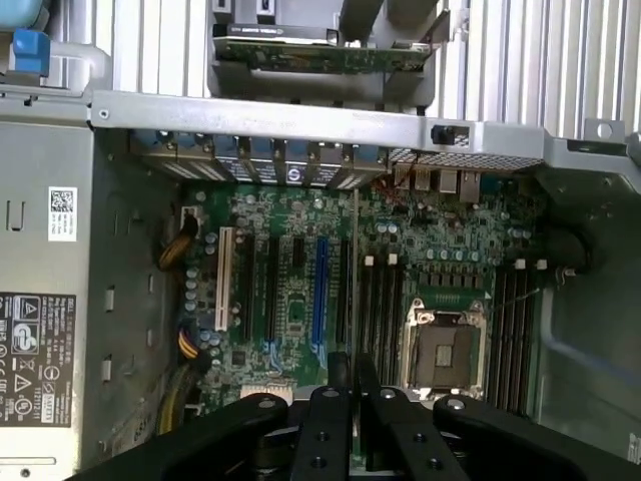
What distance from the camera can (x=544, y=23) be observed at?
1.255 feet

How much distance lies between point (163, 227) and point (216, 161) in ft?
0.298

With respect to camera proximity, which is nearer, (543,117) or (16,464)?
(16,464)

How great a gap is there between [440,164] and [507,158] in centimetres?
8.6

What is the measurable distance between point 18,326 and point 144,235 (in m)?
0.093

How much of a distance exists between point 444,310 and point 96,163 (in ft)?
0.957

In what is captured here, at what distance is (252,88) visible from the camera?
0.353m

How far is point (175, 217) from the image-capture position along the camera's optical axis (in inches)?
12.91

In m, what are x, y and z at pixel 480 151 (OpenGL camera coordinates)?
(0.082, 0.047, -0.199)

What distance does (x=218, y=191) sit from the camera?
336 mm

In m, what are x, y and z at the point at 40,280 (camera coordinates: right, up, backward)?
(-0.133, -0.017, -0.185)

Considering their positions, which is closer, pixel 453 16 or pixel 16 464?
pixel 16 464

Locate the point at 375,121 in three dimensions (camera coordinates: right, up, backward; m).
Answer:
(0.027, 0.061, -0.193)

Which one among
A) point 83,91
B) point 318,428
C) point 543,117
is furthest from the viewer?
point 543,117

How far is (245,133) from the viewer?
0.189 meters

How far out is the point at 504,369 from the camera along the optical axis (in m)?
0.360

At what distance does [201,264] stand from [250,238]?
0.048 metres

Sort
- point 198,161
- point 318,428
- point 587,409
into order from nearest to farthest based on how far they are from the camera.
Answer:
point 318,428
point 198,161
point 587,409

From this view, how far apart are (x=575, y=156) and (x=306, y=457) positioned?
0.737ft

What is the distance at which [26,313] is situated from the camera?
0.607ft

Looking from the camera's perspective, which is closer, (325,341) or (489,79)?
(325,341)

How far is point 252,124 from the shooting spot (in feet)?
0.618

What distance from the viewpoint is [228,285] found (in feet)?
1.067
